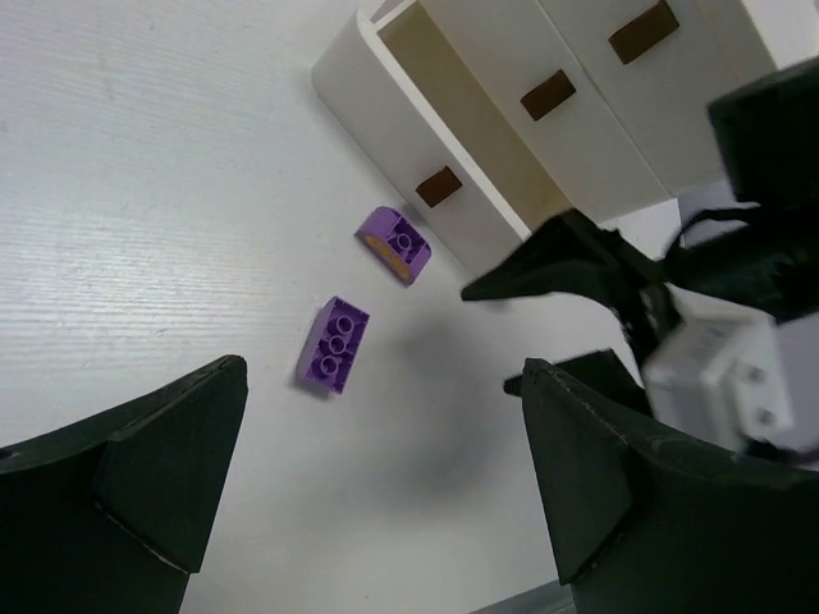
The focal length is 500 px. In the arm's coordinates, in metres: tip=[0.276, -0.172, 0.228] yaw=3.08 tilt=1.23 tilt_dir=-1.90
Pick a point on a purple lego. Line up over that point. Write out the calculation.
Purple lego: pixel (330, 348)
Where the gripper would land: (194, 408)
Error right in the picture ~ 0.081 m
Error up in the picture ~ 0.044 m
Picture right, in the arm's axes = (cos(yaw), sin(yaw)) = (cos(3.08), sin(3.08)) = (-0.998, 0.062)
Picture up, in the arm's axes = (-sin(yaw), cos(yaw)) = (-0.062, -0.998)
Move = error right * picture right + error up * picture up = 0.081 * (-0.998, 0.062) + 0.044 * (-0.062, -0.998) = (-0.084, -0.039) m
New position = tip + move = (0.276, -0.172) + (-0.084, -0.039) = (0.192, -0.211) m
Distance to move = sqrt((-0.084)**2 + (-0.039)**2) = 0.093 m
Lined up already (within 0.02 m)? 0.093 >= 0.02, so no
